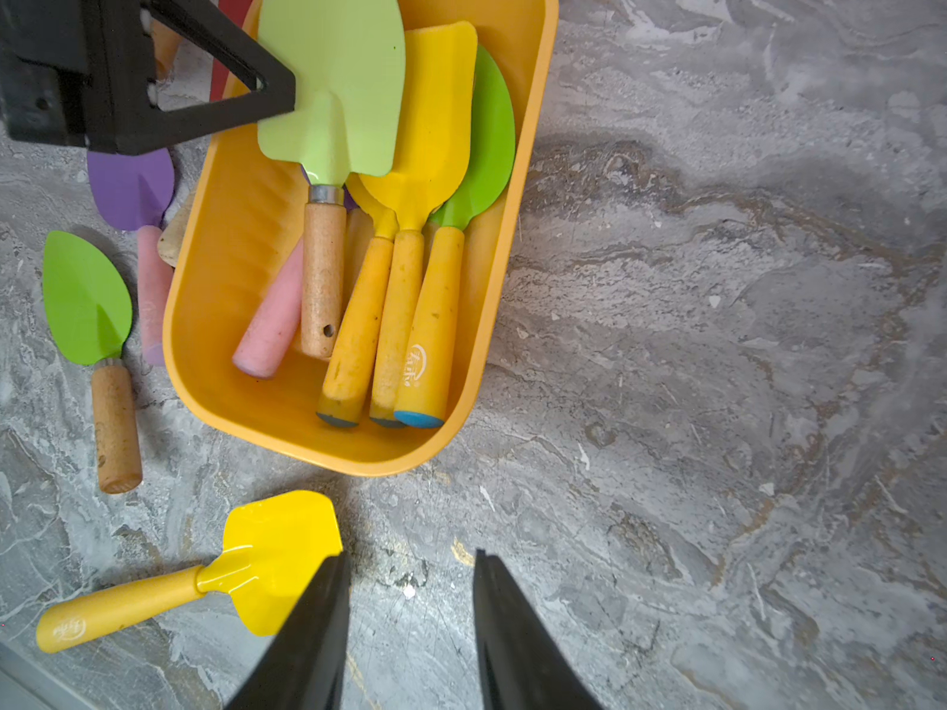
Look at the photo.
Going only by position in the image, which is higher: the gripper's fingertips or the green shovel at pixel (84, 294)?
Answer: the green shovel at pixel (84, 294)
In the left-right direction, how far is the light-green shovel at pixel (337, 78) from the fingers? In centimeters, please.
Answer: left 4.1 centimeters
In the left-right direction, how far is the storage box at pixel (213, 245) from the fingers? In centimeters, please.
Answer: left 11.1 centimeters
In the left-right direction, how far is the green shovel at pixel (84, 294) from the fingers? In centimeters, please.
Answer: left 25.5 centimeters
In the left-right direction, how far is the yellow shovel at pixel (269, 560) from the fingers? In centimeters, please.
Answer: left 9.0 centimeters
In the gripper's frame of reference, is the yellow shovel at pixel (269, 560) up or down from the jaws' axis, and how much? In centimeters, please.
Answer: down 12.7 centimeters
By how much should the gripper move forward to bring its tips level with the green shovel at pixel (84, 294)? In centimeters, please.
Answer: roughly 22.4 centimeters
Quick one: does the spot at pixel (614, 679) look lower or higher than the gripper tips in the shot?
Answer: lower
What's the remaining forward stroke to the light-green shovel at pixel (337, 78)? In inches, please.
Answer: roughly 6.8 inches
